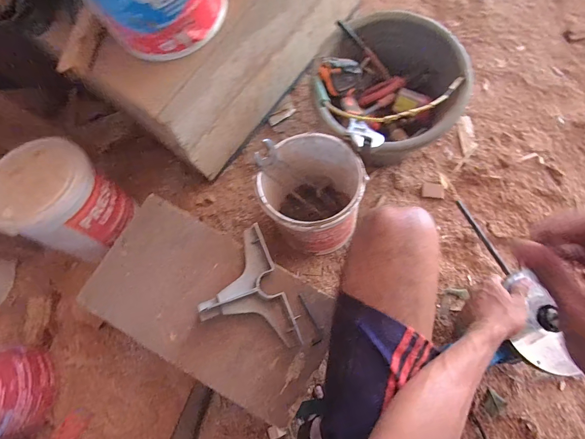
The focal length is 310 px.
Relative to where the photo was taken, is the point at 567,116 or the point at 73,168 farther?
the point at 567,116

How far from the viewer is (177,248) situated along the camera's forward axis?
1.858ft

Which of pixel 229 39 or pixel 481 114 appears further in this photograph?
pixel 481 114

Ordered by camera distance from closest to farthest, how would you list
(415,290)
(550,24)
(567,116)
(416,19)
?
(415,290), (416,19), (567,116), (550,24)

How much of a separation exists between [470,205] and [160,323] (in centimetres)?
66.9

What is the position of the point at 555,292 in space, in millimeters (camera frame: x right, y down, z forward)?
(185, 51, 212)

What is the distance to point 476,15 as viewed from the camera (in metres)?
0.822

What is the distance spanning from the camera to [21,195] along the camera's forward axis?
0.540 metres

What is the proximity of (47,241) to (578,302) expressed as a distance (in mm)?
751

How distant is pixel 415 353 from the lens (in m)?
0.355

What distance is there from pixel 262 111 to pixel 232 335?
47.9 cm

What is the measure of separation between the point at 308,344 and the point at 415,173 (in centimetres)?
45.2

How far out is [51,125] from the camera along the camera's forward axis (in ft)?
2.329

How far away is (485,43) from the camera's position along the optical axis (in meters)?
0.795

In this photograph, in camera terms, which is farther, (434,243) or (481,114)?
(481,114)

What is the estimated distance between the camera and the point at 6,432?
52.9 cm

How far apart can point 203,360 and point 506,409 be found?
1.884ft

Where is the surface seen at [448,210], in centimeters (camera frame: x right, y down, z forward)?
(34.5, -1.9, 68.1)

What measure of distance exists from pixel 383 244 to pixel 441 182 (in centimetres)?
41.1

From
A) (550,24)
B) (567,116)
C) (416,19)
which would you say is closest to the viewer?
(416,19)

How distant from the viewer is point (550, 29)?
2.623 feet

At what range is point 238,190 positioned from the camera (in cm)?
73.8

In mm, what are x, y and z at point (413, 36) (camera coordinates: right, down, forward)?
(241, -362, 623)
